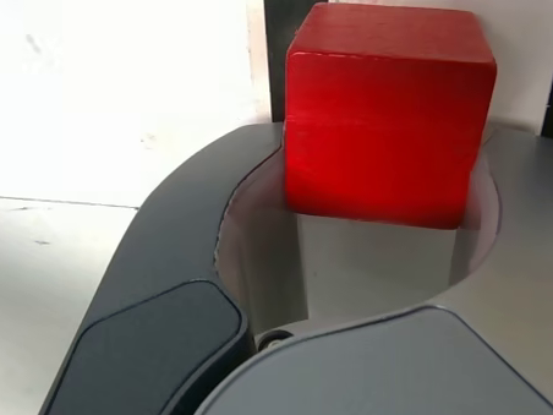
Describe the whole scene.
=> A close-up view shows a painted block at the opening of a dark grey gripper with a curved inner edge. Behind it are pale, brightly lit surfaces, with a dark vertical strip near the top.
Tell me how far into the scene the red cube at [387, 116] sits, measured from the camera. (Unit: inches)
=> Approx. 3.8 inches
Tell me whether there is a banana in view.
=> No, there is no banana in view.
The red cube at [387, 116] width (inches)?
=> Approx. 1.6 inches
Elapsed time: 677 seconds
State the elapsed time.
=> 677 seconds
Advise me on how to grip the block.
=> Close the gripper gently on two opposite flat sides so the block stays square and doesn't twist.
